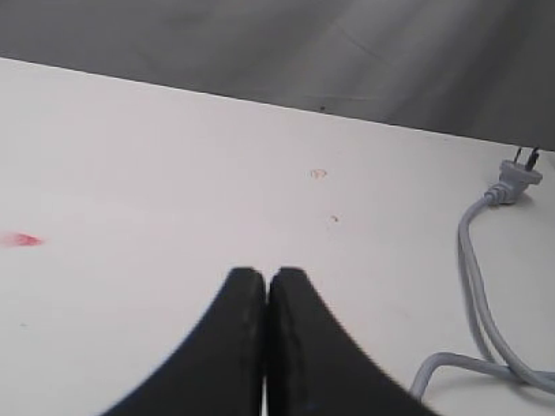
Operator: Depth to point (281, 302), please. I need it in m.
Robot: 0.102 metres.
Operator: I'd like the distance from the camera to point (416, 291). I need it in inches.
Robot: 18.2 inches.
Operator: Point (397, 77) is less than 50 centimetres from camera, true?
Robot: No.
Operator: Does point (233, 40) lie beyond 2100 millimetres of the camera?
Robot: No.
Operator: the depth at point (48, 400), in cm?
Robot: 33.7 centimetres.
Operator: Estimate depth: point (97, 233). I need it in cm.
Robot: 45.5 centimetres.
